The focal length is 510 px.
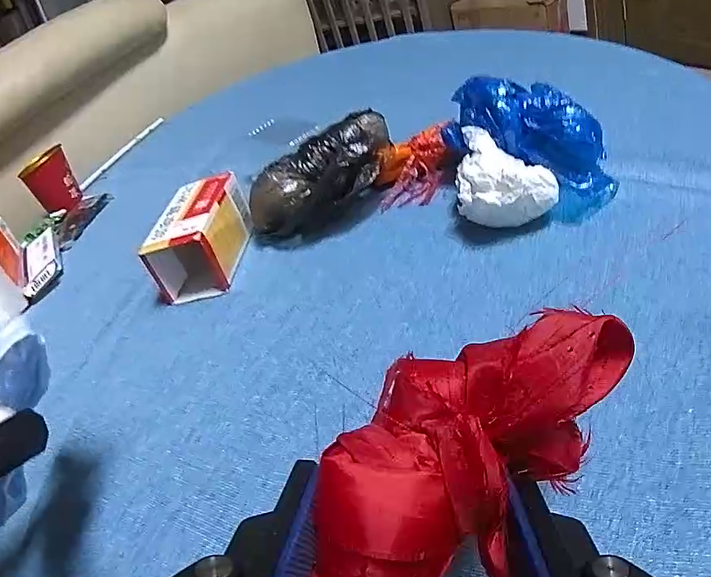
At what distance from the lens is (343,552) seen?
0.09 m

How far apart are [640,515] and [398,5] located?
2.14 metres

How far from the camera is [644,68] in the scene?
0.43m

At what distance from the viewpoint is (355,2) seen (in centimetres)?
193.8

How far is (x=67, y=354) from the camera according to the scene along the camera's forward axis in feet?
1.04

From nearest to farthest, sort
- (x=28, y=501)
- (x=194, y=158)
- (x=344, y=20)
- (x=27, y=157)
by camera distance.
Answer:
(x=28, y=501) → (x=194, y=158) → (x=27, y=157) → (x=344, y=20)

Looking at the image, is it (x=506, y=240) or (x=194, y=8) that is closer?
(x=506, y=240)

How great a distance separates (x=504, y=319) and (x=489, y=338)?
0.044 ft

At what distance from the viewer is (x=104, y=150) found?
67.9 centimetres

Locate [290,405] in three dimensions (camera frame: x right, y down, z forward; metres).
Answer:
(-0.030, 0.053, 0.225)

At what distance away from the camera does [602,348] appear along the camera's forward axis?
10.9 centimetres

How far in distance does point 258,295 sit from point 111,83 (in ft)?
1.93

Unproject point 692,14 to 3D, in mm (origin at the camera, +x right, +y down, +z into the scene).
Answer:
(1494, -1330, 1699)

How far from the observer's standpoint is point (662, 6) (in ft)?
5.78

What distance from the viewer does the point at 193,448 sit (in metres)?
0.22

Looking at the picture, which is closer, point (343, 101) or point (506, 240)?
point (506, 240)

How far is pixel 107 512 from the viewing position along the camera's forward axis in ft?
0.68

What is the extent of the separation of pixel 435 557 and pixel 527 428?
0.115ft

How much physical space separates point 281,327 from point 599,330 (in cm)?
18.8

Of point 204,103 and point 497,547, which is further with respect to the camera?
point 204,103

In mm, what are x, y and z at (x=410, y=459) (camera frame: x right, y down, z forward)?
(11, 35, 100)

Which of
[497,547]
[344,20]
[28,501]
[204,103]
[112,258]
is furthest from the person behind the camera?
[344,20]

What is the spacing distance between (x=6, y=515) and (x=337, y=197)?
252 mm
